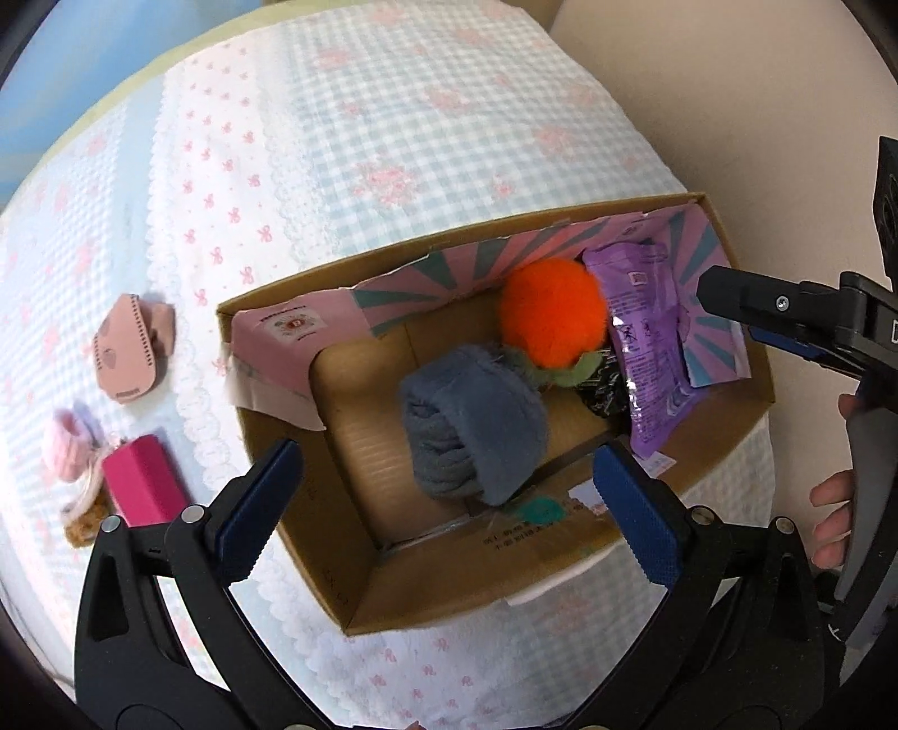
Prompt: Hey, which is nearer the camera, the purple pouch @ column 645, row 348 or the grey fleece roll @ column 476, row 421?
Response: Between the grey fleece roll @ column 476, row 421 and the purple pouch @ column 645, row 348, the nearer to the camera turns out to be the grey fleece roll.

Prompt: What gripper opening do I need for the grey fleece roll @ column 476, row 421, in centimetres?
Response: The width across the grey fleece roll @ column 476, row 421 works out to 7.0 centimetres.

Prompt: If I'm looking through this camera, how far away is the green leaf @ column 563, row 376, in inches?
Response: From where the picture was taken, the green leaf @ column 563, row 376 is about 7.6 inches away.

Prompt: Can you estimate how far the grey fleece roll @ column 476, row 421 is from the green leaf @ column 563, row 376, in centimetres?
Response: The estimated distance from the grey fleece roll @ column 476, row 421 to the green leaf @ column 563, row 376 is 6.6 centimetres.

